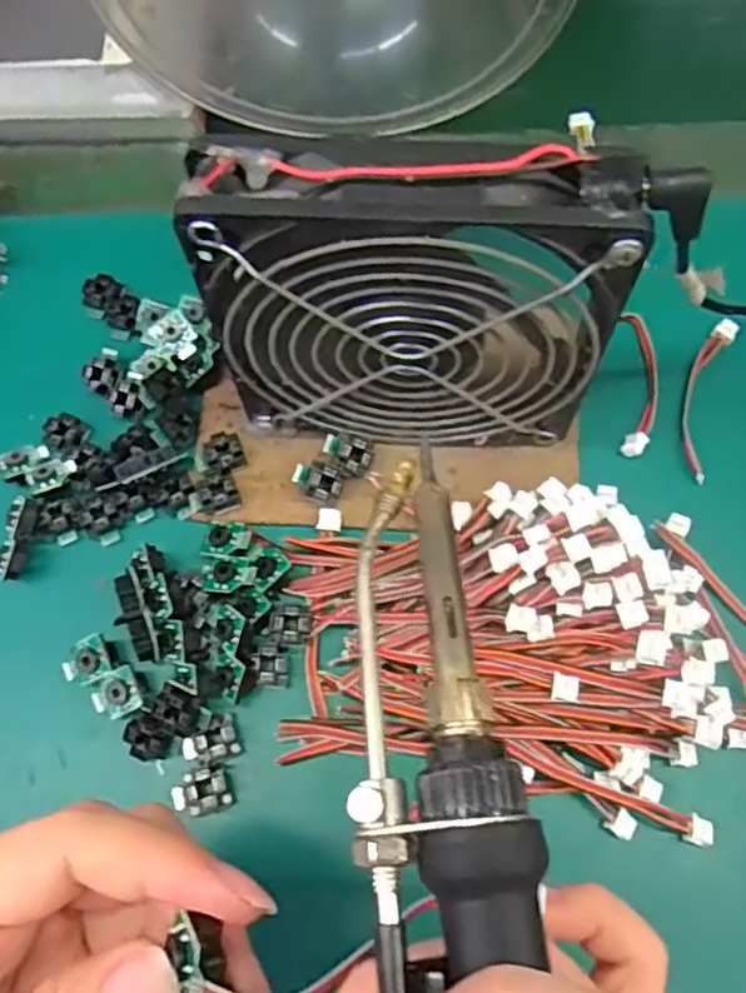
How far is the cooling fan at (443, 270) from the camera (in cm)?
24.5
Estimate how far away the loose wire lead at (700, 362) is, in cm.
30.5
